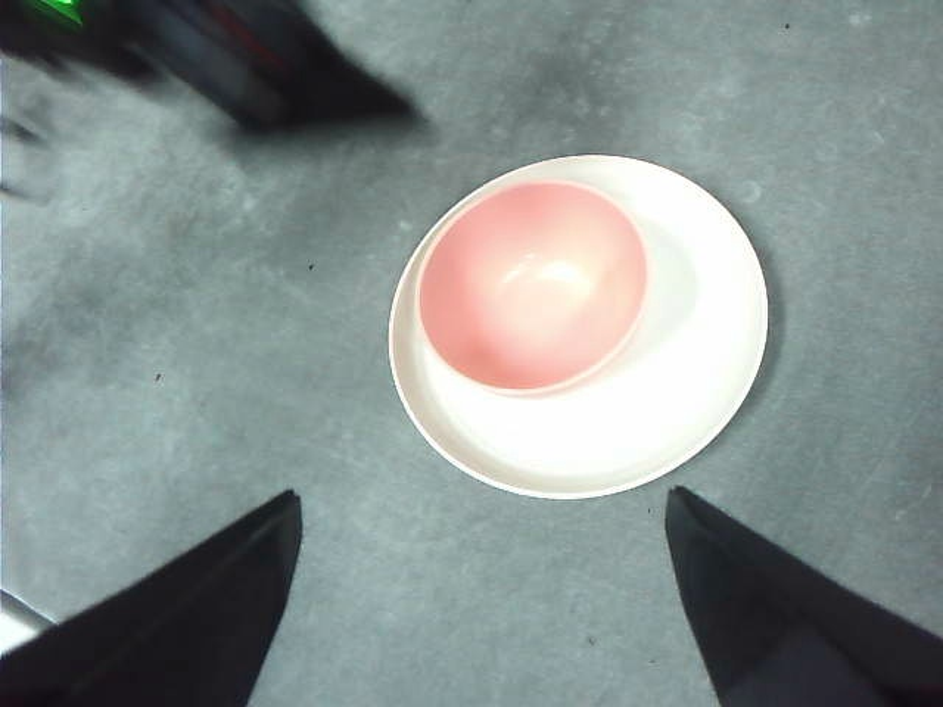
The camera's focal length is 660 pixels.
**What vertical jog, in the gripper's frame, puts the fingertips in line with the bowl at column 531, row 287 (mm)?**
37 down

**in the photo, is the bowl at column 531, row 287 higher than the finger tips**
yes

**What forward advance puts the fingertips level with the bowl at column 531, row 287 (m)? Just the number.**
0.28

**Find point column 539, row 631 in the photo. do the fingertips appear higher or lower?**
higher

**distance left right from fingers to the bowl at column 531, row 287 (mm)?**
29 right

